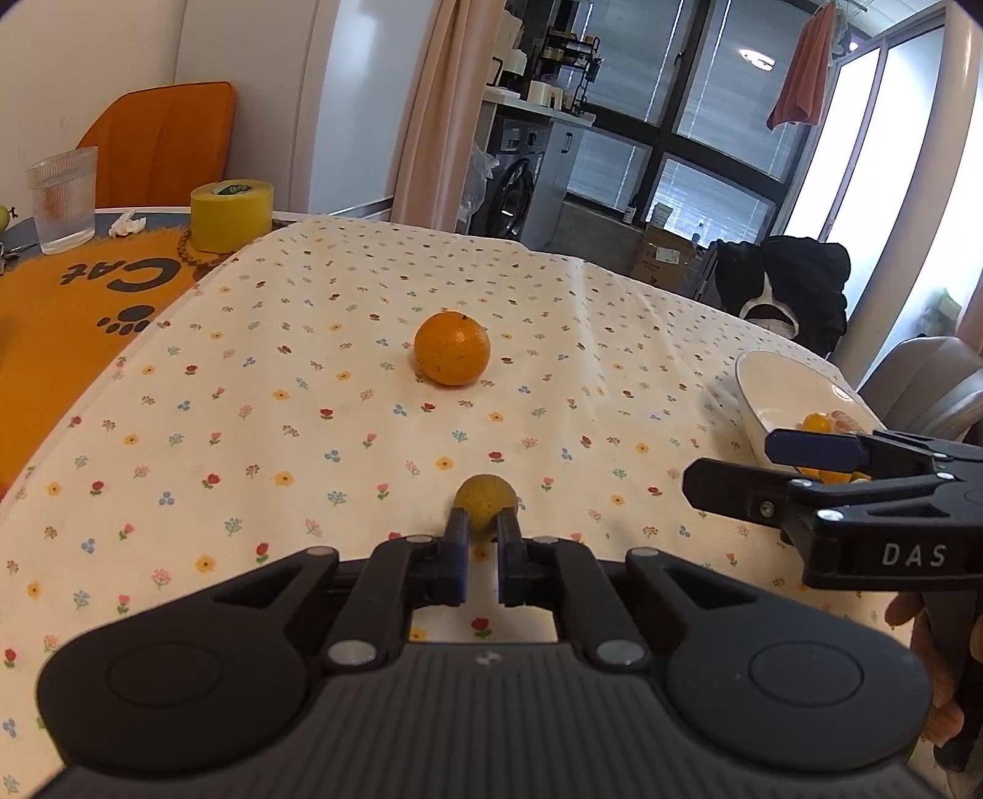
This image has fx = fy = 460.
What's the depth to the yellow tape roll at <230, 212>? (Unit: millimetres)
About 315 millimetres
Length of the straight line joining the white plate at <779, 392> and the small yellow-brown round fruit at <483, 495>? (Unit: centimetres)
About 29.1 centimetres
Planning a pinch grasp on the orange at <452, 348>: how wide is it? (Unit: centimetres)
About 4.1 centimetres
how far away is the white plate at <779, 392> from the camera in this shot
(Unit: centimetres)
About 31.9 centimetres
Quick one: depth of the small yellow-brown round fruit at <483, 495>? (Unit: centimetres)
About 16.2 centimetres
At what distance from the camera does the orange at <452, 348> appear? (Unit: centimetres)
About 23.8 centimetres
